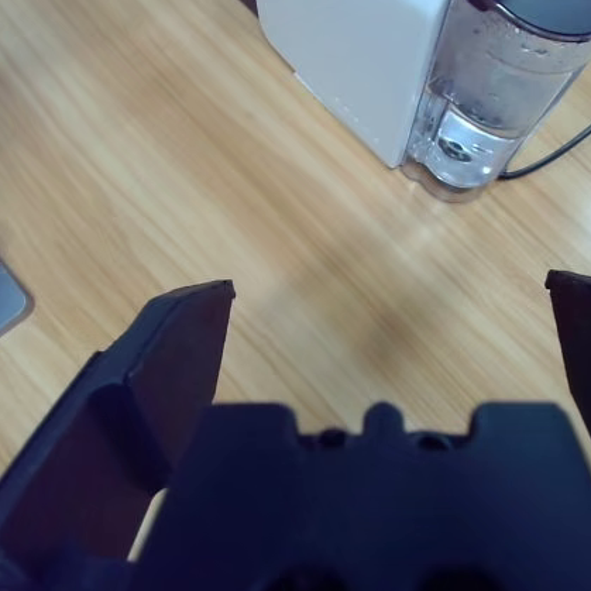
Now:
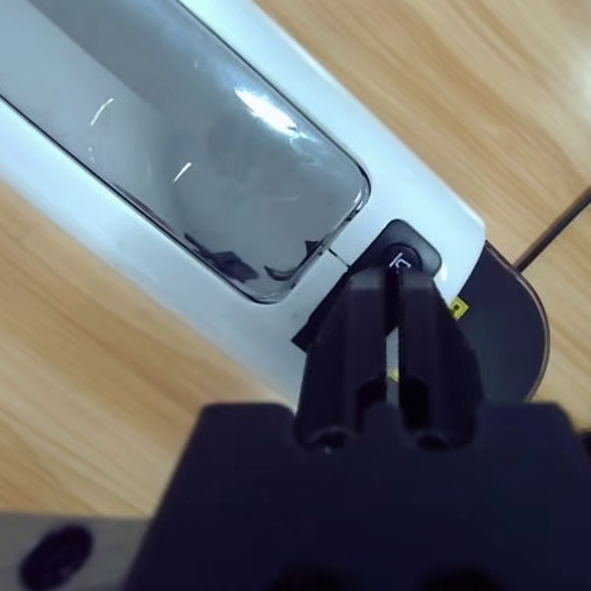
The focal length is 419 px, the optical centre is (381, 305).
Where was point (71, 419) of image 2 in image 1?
[158, 195]
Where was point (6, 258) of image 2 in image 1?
[144, 65]
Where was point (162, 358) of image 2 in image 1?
[255, 159]
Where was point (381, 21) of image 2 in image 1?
out of view
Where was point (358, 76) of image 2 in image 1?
out of view
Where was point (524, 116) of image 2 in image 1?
hidden
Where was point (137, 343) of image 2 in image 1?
[236, 143]
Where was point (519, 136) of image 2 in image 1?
hidden
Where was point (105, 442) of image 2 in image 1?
[184, 221]
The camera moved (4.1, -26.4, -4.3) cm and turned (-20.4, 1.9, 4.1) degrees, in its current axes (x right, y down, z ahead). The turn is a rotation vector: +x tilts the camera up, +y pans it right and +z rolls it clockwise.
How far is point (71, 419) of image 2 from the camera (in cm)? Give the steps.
In image 1: (158, 195)
Lens distortion: small
Corrected for the turn = (158, 195) rotated by (20.4, -1.9, -4.1) degrees = (84, 28)
Shift in y = 28 - 419 = -391 px
Pixels from centre = 28 - 305 = -277 px
Depth = (focal length × move down - pixels from centre × move ahead) / shift = (419 × (-26.4) - (-277) × (-4.3)) / (-391) = (-11061.6 - 1191.1) / (-391) = -12252.7 / (-391) = 31.3 cm
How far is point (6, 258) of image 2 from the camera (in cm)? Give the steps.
In image 1: (144, 65)
Lens distortion: small
Corrected for the turn = (144, 65) rotated by (20.4, -1.9, -4.1) degrees = (8, -180)
Shift in y = -180 - 258 = -438 px
Pixels from centre = -180 - 305 = -485 px
Depth = (focal length × move down - pixels from centre × move ahead) / shift = (419 × (-26.4) - (-485) × (-4.3)) / (-438) = (-11061.6 - 2085.5) / (-438) = -13147.1 / (-438) = 30.0 cm
